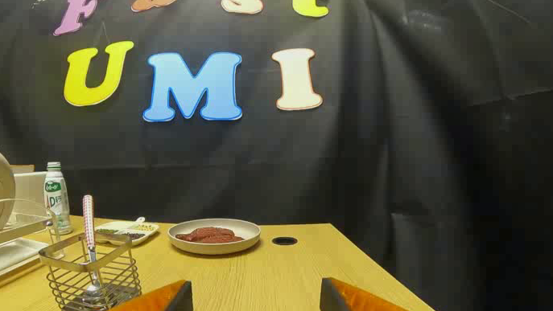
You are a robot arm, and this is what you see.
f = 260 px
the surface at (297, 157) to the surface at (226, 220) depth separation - 253 millimetres
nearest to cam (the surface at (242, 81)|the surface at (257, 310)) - The surface at (257, 310)
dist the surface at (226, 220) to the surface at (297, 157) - 360 millimetres
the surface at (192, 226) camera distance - 573 millimetres
